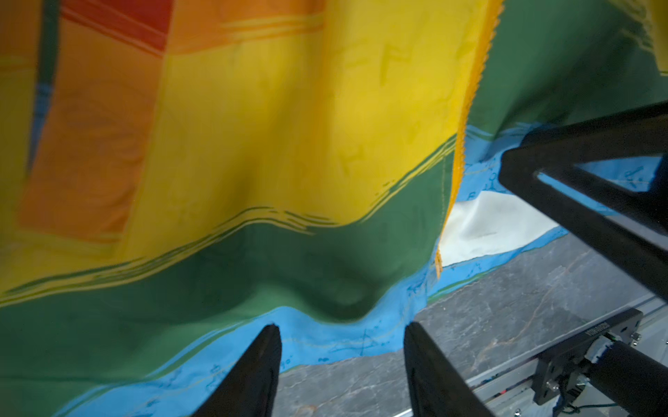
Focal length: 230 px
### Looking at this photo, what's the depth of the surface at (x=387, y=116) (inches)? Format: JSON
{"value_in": 3.3}

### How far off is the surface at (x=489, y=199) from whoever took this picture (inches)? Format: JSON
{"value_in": 5.8}

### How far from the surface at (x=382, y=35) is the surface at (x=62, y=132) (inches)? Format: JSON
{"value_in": 3.8}

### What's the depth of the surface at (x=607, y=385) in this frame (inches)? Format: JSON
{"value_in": 10.4}

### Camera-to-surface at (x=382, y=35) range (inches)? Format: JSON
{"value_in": 2.8}

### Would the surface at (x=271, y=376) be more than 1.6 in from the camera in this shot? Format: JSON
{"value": true}

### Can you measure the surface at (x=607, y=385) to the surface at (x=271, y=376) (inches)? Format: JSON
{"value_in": 15.6}

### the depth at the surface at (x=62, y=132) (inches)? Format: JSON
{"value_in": 2.6}

